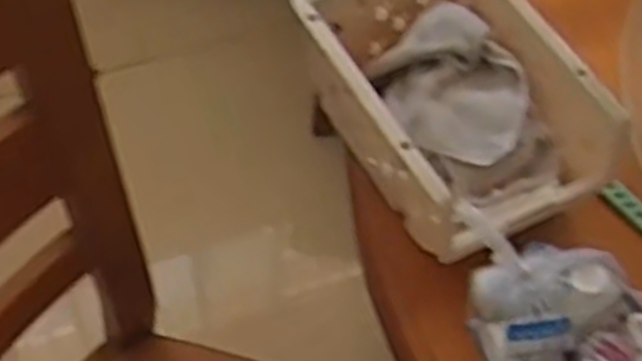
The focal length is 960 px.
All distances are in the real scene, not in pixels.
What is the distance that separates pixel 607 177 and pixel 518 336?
18.3cm

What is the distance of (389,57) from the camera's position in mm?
893

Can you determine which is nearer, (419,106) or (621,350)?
(621,350)

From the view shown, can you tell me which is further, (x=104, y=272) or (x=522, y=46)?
(x=104, y=272)

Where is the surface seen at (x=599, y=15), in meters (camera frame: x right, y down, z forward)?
(0.300, -0.177, 1.040)

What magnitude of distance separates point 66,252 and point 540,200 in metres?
0.50

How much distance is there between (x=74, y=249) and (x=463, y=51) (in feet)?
1.51

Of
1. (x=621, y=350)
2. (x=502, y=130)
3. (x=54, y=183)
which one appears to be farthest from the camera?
(x=54, y=183)

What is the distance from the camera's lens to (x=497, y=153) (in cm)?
84.3

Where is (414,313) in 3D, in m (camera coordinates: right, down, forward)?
(0.081, 0.114, 0.831)

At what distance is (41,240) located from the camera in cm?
98.1

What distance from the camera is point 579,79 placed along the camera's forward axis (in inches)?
33.08

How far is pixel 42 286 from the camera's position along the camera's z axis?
3.315 feet

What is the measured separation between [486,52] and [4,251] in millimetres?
515

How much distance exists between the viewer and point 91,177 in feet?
3.18

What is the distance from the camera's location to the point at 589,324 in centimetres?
76.9

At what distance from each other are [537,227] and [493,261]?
0.491ft

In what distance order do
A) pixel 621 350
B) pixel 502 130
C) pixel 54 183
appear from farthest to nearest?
pixel 54 183
pixel 502 130
pixel 621 350

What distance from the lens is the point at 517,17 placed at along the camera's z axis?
882 millimetres

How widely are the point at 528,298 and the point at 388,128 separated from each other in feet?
0.59

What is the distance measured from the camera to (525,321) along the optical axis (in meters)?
0.76

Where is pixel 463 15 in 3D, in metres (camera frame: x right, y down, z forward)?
(0.131, -0.151, 0.883)
